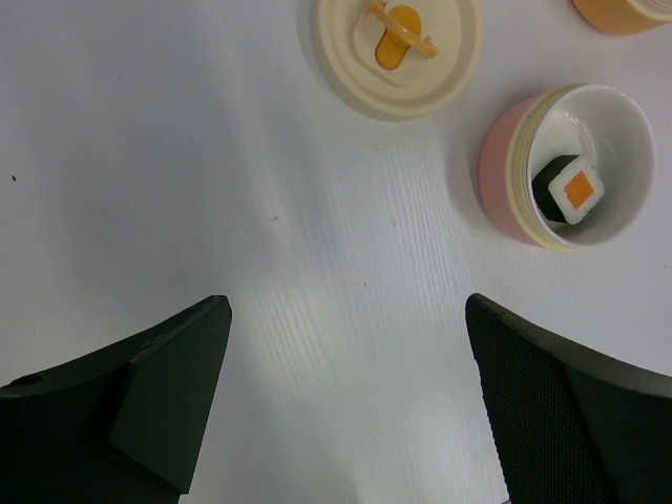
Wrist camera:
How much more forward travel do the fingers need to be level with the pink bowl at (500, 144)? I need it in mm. 157 millimeters
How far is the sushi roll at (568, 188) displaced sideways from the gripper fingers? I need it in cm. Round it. Right by 16 centimeters
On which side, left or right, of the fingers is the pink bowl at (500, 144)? Right
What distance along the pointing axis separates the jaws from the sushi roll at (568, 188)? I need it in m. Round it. 0.14 meters
